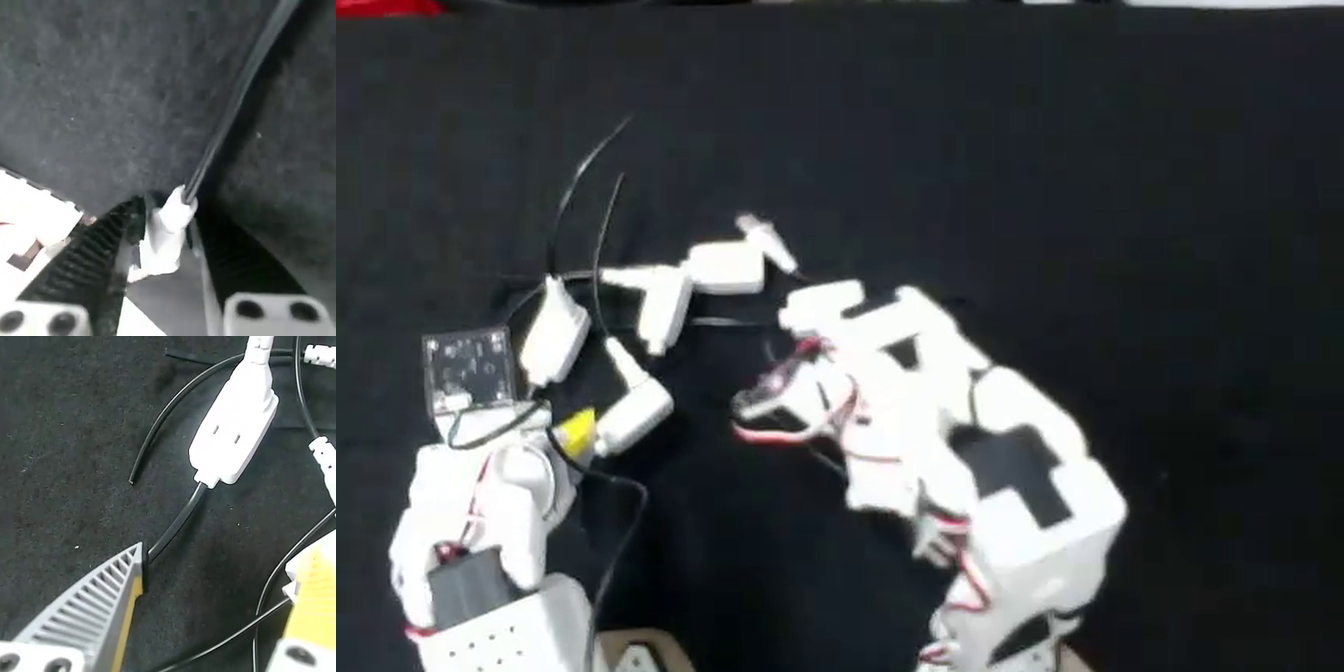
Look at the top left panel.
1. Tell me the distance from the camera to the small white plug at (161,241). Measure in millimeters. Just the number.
125
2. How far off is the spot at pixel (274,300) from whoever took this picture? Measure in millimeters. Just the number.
81
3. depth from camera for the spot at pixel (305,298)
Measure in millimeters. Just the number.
80
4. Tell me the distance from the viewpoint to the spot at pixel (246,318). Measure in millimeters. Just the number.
77
